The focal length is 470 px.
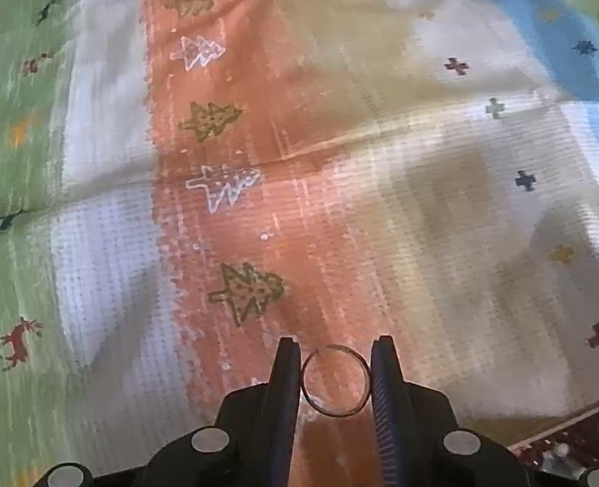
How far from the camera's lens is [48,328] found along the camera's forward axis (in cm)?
23.4

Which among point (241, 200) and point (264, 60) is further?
point (264, 60)

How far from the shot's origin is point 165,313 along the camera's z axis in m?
0.241

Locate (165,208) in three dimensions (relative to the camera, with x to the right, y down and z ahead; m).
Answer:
(-0.077, -0.020, 0.262)

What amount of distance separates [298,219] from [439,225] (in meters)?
0.084

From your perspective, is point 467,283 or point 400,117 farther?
point 400,117

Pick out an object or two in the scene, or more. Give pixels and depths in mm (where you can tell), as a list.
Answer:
- thin ring (336,382)
- striped cloth (204,55): 335 mm

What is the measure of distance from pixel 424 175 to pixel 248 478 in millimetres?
247

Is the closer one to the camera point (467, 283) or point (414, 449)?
point (414, 449)

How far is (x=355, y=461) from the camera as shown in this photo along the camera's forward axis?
21.4 centimetres

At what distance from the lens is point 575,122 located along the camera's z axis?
30.0 cm

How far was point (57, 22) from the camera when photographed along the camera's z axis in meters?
0.358

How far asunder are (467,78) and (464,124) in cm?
5.5

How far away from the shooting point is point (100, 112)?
1.013 ft

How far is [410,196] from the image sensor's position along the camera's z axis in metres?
0.282

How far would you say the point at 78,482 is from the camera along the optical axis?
65 millimetres

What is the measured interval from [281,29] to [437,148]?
16.1 cm

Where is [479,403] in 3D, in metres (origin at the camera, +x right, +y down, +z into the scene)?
(0.093, 0.085, 0.226)
